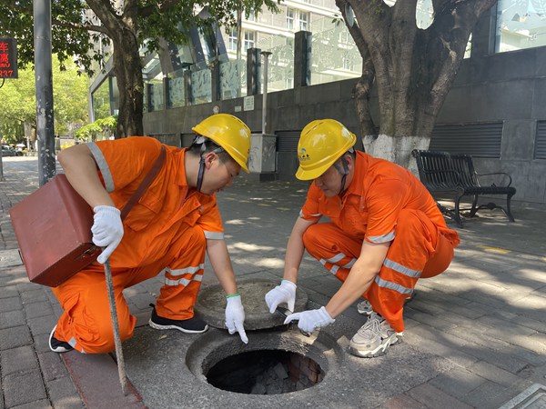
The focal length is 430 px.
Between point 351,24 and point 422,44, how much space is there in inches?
64.0

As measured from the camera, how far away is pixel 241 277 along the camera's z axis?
353cm

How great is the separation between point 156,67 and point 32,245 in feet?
72.9

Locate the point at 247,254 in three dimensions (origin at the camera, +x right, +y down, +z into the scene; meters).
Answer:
(-0.26, 0.50, 4.31)

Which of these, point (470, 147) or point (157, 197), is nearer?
point (157, 197)

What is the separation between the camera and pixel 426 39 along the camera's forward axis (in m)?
6.06

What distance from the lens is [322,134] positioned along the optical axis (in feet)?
7.18

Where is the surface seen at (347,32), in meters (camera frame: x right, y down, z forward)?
(1.86, -4.33, 10.72)

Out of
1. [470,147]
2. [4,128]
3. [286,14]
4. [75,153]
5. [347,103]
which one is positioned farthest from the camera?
[4,128]

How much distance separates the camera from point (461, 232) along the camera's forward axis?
215 inches

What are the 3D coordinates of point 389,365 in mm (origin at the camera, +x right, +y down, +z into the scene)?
(569, 785, 2074)

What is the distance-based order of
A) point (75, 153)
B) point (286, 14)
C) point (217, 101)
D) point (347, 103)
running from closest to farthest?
point (75, 153)
point (347, 103)
point (217, 101)
point (286, 14)

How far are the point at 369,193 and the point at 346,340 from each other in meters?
0.82

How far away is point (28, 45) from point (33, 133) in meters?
42.7

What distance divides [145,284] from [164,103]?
17018 millimetres

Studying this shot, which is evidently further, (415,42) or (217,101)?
(217,101)

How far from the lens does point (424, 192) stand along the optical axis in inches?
97.1

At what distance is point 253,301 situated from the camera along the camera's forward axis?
270cm

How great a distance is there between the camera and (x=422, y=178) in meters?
6.04

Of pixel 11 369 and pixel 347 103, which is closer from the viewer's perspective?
pixel 11 369

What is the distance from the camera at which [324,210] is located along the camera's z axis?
2.60 m

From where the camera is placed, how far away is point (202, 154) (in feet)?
7.28

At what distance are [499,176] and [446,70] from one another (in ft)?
9.09
